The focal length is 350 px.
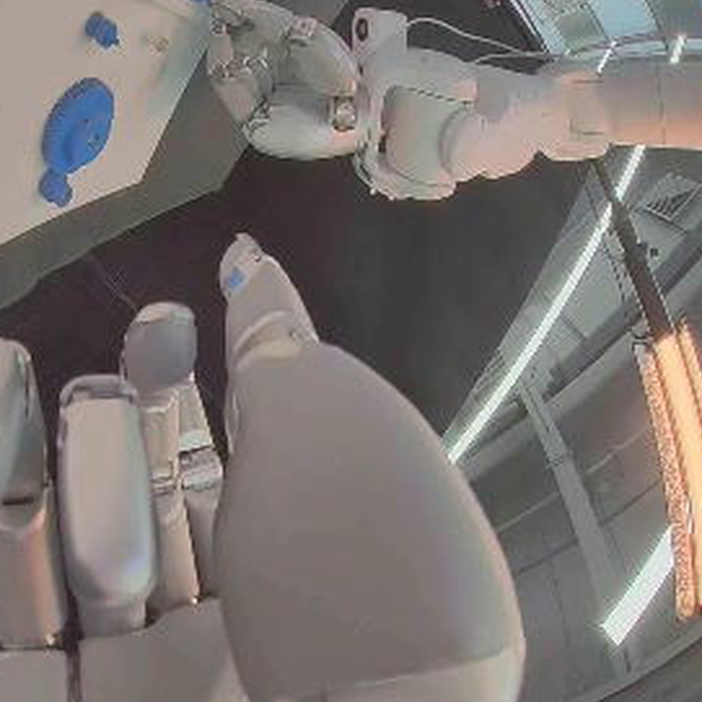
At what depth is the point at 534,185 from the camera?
53.21 inches

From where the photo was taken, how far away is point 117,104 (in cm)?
21.4

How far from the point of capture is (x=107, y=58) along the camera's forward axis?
0.552ft

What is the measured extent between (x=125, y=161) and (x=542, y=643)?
328.9 cm

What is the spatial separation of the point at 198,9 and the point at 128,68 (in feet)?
0.228

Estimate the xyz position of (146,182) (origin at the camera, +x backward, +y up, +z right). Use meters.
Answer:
(-0.366, 0.176, -0.244)

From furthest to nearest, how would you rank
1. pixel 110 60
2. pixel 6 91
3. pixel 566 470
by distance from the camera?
pixel 566 470
pixel 110 60
pixel 6 91

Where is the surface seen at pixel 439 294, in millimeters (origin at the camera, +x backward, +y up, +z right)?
(-1283, 167, 324)

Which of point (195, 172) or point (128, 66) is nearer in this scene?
point (128, 66)

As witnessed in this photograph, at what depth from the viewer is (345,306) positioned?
1.187 metres

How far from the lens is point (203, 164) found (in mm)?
523

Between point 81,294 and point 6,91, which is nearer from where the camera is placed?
point 6,91

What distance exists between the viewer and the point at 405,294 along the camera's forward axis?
1243 mm

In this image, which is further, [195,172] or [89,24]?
[195,172]

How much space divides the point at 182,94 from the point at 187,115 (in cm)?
5.1

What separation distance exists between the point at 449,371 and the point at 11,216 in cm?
133.4

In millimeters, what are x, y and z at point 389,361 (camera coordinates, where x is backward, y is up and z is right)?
(-1261, -29, 139)

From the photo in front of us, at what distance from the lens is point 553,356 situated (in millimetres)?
3419

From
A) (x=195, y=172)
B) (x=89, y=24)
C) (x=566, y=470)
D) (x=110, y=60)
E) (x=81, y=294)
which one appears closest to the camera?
(x=89, y=24)

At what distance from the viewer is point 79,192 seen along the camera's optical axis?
237mm

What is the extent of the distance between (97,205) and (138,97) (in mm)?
112

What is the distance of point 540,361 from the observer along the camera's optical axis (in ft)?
11.304

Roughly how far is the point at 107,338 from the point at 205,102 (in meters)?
0.660
